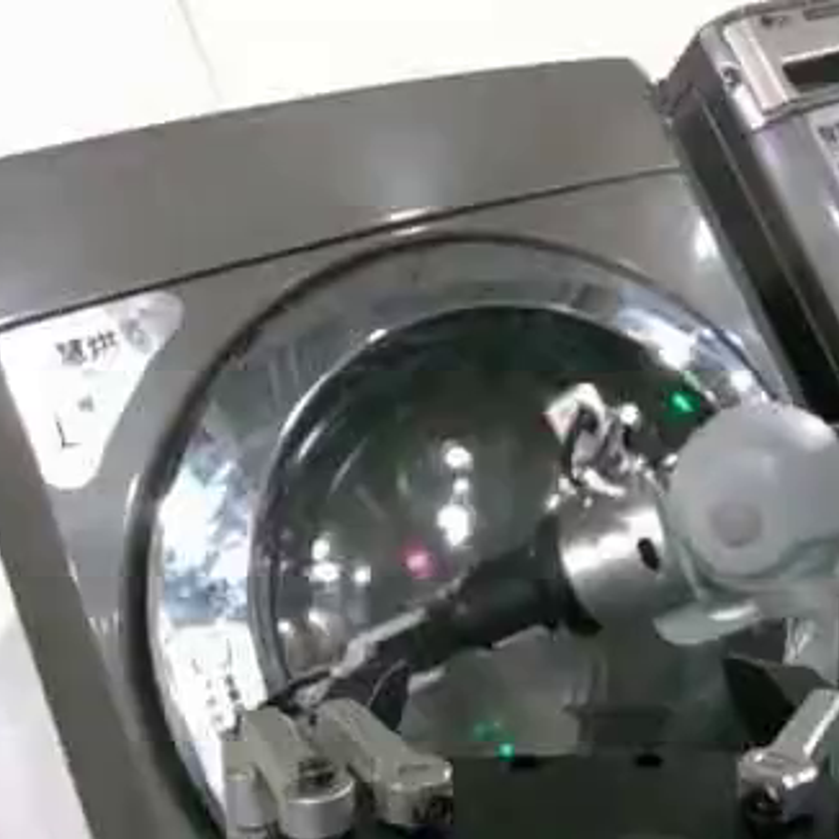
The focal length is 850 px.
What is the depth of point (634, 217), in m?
0.849
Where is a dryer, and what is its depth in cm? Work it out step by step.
Position in the image: (274, 307)
Edge pixels: (13, 584), (767, 340)
Span in the image = sqrt((767 - 13)**2 + (584 - 340)**2) = 792 px
Real span ~ 68.4 cm
Distance = focal length * real span / span in the image = 850 * 68.4 / 792 = 73.4 cm
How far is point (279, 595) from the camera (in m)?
0.605
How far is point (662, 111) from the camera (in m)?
0.928
